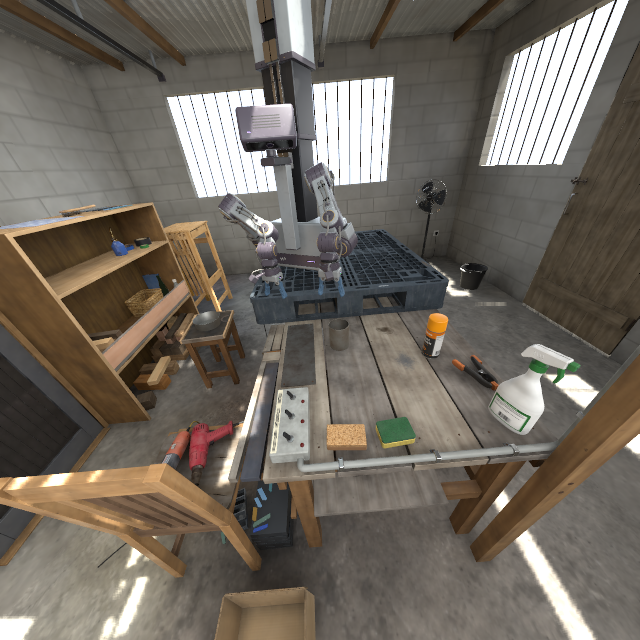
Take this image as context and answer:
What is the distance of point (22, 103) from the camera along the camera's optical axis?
6.735 ft

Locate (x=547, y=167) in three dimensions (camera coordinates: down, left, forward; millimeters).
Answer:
(-1438, -2146, 2204)

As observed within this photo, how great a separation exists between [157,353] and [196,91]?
3.10 m

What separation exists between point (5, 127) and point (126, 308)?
1750mm

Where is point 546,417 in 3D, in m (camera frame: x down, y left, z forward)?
(0.619, -1.439, 1.484)

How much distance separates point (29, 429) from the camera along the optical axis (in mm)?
1244

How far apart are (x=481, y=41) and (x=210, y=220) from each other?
4000mm

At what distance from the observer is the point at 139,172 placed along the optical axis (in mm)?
3194

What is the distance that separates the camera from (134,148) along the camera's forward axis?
10.013ft

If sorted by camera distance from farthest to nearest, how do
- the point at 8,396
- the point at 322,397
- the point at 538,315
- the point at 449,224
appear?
the point at 449,224, the point at 538,315, the point at 8,396, the point at 322,397

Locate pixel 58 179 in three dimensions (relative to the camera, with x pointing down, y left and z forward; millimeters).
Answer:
(-1379, 2567, 2294)

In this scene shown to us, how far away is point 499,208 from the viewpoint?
9.203 feet

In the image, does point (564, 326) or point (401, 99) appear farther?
point (401, 99)

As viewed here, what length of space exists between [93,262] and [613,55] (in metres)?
3.98

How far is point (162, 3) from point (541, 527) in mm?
4149

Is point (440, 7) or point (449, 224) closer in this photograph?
point (440, 7)

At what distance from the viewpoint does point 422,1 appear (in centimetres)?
207.4

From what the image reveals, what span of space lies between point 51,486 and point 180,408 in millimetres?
1402

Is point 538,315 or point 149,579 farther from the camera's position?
point 538,315

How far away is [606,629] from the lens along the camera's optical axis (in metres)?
0.82

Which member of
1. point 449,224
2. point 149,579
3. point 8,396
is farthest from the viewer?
point 449,224

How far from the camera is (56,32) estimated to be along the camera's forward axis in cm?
193.6

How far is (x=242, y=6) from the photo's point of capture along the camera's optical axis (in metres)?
1.94
